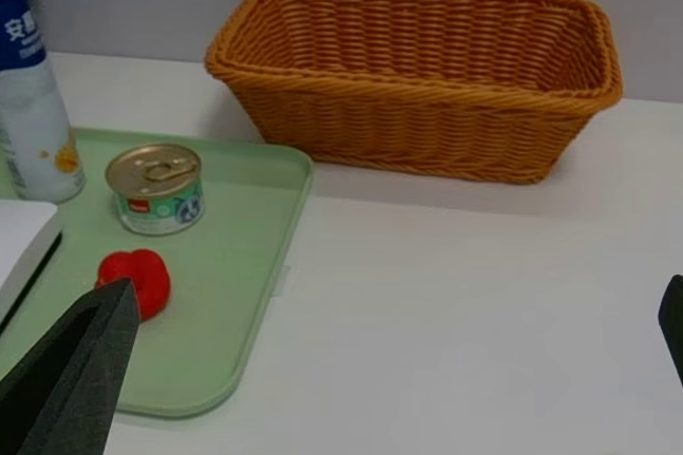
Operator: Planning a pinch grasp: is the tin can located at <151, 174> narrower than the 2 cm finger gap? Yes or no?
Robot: no
